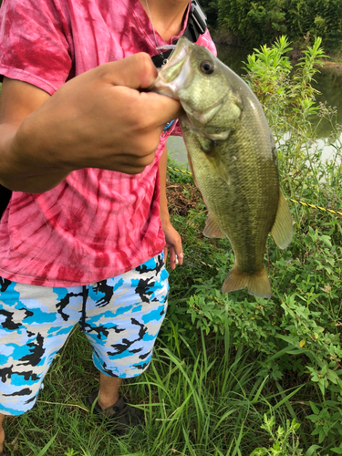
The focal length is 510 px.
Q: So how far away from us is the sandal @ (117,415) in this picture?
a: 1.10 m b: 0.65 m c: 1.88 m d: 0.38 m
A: c
